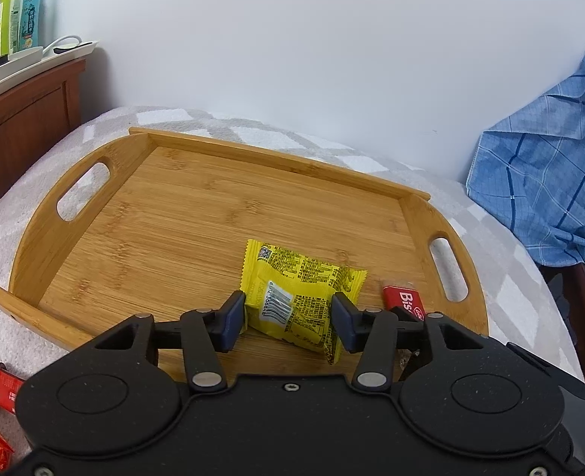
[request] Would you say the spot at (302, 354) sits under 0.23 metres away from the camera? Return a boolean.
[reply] true
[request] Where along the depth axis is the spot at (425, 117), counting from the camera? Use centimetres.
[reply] About 47.6 centimetres.
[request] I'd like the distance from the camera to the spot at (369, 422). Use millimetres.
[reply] Close to 48 millimetres.
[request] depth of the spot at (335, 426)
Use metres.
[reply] Depth: 0.047 metres.
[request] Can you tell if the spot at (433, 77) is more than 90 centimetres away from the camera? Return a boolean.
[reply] false
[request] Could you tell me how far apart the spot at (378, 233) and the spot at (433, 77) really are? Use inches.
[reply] Roughly 14.8 inches.
